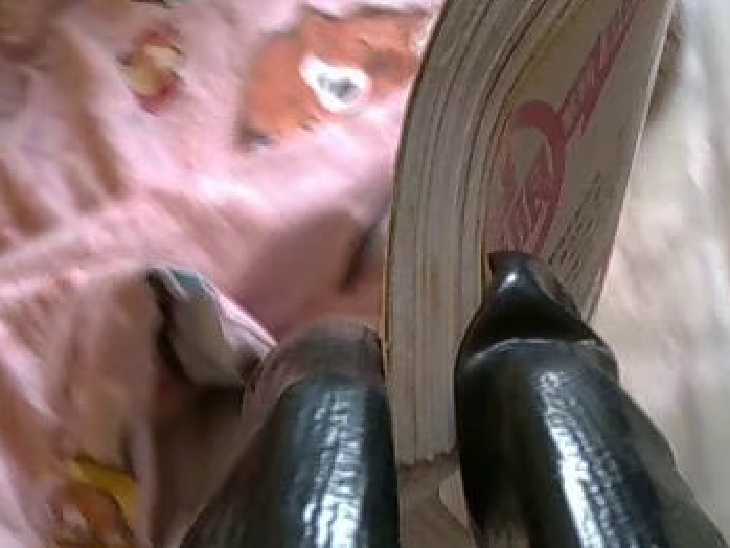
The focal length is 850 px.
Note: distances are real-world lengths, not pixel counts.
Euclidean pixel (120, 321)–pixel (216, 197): 4.1 inches
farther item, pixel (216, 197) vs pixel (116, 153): Pixel (116, 153)
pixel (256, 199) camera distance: 18.4 inches
